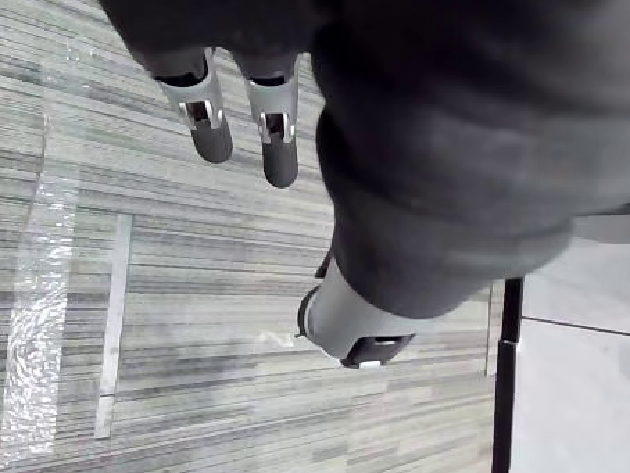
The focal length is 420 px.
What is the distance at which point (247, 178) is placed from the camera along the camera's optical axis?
69.7 cm

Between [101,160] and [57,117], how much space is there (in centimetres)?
6.9

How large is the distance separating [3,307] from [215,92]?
1.703 ft

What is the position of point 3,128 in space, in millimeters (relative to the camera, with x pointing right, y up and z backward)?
(-364, 127, -505)

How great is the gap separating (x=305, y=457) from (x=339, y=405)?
109 millimetres

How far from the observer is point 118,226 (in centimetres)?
58.8

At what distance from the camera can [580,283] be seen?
1.02 m

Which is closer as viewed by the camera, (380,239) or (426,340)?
(380,239)

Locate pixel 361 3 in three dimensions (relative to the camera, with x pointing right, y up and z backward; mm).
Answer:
(5, 27, -48)

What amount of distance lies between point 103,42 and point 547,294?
1.12m

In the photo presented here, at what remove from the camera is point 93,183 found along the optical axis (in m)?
0.57

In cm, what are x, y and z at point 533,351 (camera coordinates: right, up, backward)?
(58.7, -31.0, -110.3)

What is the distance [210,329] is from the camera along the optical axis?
67.2cm

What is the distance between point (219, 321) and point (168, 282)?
0.348 feet

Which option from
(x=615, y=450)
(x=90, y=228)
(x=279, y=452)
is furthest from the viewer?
(x=615, y=450)

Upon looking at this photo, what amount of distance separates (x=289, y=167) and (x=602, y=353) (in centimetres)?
108.0

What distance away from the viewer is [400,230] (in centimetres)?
7.0

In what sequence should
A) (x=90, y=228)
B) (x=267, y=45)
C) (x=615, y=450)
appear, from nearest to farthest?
(x=267, y=45), (x=90, y=228), (x=615, y=450)

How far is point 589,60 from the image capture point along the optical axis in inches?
1.67

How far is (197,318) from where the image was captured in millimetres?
659

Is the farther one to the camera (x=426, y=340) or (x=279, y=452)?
(x=426, y=340)

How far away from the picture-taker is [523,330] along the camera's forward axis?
3.712 ft

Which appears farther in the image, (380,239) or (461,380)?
(461,380)
